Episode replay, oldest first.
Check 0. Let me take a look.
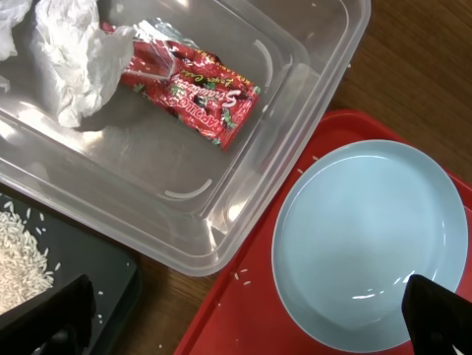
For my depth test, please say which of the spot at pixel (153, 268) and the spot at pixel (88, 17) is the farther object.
the spot at pixel (153, 268)
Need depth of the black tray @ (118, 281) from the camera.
10.3 inches
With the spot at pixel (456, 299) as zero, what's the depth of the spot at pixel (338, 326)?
8.4 inches
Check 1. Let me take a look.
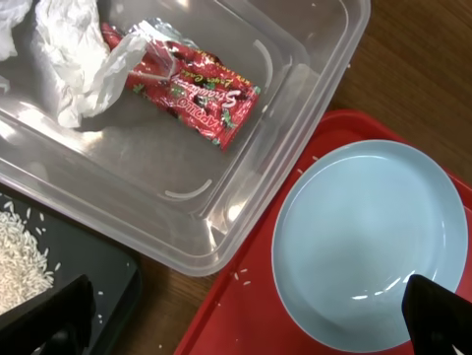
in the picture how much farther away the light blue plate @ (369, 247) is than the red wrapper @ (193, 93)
1.9 inches
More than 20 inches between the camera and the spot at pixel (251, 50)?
no
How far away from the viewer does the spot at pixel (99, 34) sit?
8.9 inches
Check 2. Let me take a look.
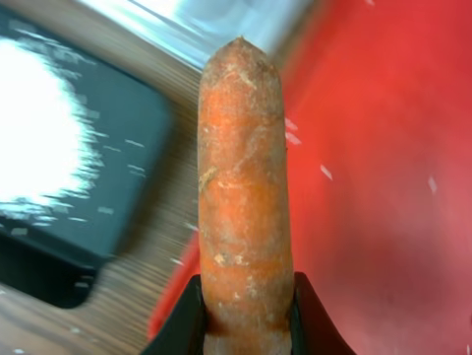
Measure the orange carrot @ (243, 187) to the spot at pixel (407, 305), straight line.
10.8 inches
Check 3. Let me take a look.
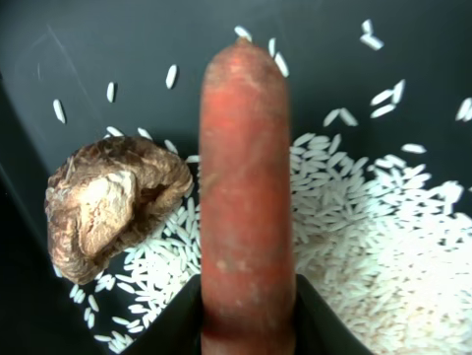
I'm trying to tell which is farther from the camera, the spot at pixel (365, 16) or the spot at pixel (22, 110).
the spot at pixel (22, 110)
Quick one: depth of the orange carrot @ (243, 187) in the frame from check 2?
3.0 inches
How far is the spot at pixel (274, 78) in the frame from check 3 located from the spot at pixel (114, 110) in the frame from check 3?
2.2 inches
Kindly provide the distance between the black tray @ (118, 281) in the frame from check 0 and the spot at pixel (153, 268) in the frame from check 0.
1.1 inches
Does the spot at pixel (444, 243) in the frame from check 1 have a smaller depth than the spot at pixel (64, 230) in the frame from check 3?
no
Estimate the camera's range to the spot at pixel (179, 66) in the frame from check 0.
9.2 inches
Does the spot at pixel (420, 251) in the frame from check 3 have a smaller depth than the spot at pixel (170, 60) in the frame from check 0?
yes
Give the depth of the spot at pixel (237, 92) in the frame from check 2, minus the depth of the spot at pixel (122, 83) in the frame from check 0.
-6.9 inches
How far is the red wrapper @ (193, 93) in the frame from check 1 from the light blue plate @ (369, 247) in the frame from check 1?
8.1 inches
